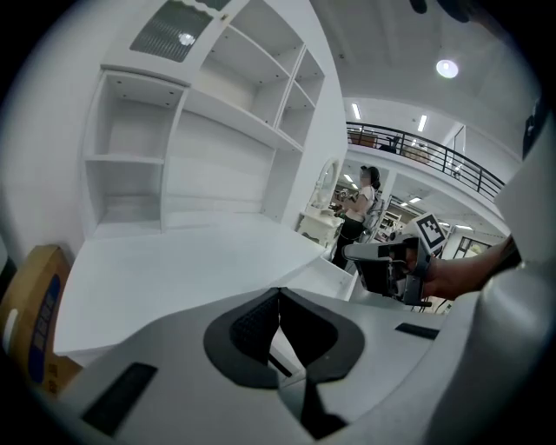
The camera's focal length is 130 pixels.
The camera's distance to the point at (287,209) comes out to 93 cm.
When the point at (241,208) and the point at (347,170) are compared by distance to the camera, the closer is the point at (241,208).
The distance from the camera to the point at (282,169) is 89 cm.
